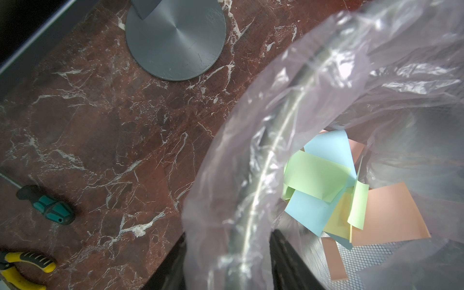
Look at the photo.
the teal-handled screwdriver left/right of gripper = left
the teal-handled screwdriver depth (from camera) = 11.0 in
